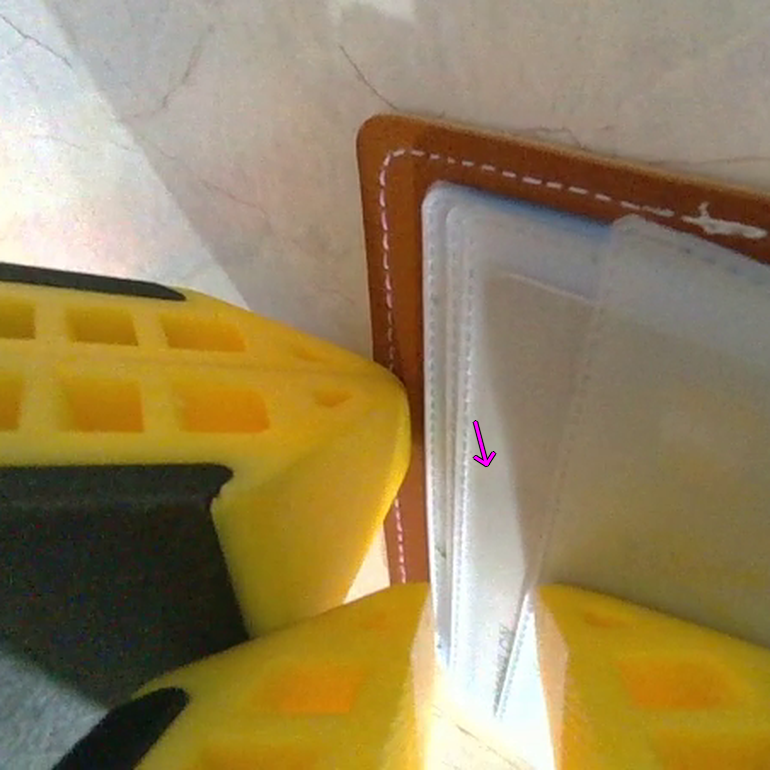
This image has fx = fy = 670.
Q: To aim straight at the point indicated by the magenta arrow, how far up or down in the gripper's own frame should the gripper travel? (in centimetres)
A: Up: 1.6cm
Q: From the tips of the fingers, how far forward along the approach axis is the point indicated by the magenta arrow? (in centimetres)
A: 1.3cm
